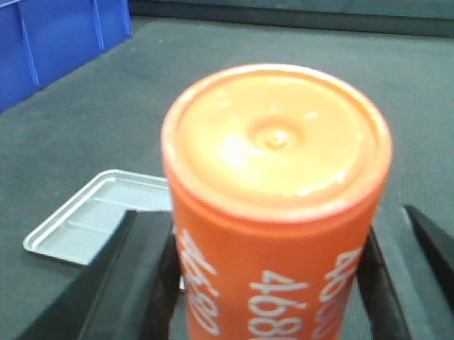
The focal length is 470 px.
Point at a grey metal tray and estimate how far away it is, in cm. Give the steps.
Location: (75, 231)
Opposite edges: (39, 253), (156, 177)
Span in pixels = sqrt((156 - 39)^2 + (253 - 177)^2) = 140 px
Physical span: about 14.7 cm
Distance from the camera = focal length * physical span / span in pixels = 470 * 14.7 / 140 = 49.4 cm
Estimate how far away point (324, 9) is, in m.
1.06
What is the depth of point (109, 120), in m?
0.71
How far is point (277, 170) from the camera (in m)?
0.09
